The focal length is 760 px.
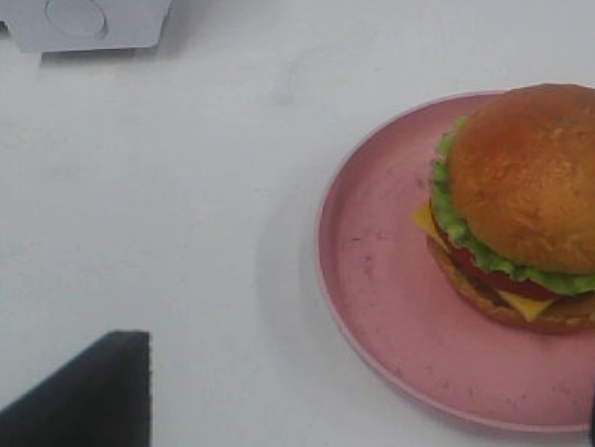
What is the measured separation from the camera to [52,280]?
43.6cm

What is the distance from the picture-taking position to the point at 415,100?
1.610ft

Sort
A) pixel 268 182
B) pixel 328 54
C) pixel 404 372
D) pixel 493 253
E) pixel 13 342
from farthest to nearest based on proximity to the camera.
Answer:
pixel 328 54 → pixel 268 182 → pixel 13 342 → pixel 404 372 → pixel 493 253

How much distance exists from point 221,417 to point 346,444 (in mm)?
62

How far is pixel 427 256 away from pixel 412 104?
12.2cm

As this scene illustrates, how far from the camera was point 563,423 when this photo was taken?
349 millimetres

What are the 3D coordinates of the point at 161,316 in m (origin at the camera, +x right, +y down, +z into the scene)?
(-0.071, 0.048, 0.416)

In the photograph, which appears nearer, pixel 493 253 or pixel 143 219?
pixel 493 253

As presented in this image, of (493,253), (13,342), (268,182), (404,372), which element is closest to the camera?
(493,253)

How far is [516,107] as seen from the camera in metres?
0.339

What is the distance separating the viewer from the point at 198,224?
449 millimetres

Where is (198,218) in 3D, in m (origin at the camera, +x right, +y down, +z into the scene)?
(-0.057, -0.003, 0.451)

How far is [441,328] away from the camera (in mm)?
387

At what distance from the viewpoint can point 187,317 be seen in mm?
413

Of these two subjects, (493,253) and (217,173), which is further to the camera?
(217,173)

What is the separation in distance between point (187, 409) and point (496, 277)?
162 millimetres

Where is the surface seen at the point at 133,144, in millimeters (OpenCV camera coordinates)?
(-102, -50, 491)

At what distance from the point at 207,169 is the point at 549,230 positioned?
22.8 centimetres

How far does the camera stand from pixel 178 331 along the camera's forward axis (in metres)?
0.409

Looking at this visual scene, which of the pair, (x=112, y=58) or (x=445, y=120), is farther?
(x=112, y=58)

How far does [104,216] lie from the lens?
1.506ft

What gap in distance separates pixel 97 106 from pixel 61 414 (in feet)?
1.461

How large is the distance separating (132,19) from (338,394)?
0.278m
